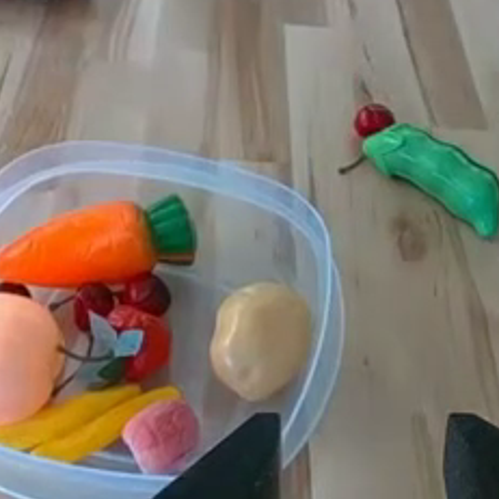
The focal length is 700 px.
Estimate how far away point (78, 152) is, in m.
0.41
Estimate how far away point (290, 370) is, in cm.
31.2
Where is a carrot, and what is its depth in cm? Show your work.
Pixel: (102, 243)
Edges: (89, 207), (98, 282)
Apparent size = √((98 - 89)² + (282 - 207)²) = 76 px
Real size ≈ 3.5 cm
Depth = focal length × real size / apparent size = 700 × 3.5 / 76 = 32.2 cm
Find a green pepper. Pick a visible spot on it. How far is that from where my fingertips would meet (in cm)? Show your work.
Where the fingertips would meet: pixel (377, 451), depth ≈ 11.0 cm
Green pepper: pixel (409, 156), depth ≈ 41.4 cm
Forward = object depth - fingertip depth = 41.4 - 11.0 = 30.4 cm
Right of the fingertips ≈ 4.7 cm
Down from the fingertips ≈ -12.1 cm
Total distance = √(forward² + right² + down²) = √(30.4² + 4.7² + (-12.1)²) = 33.1 cm
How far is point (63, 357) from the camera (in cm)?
30.2
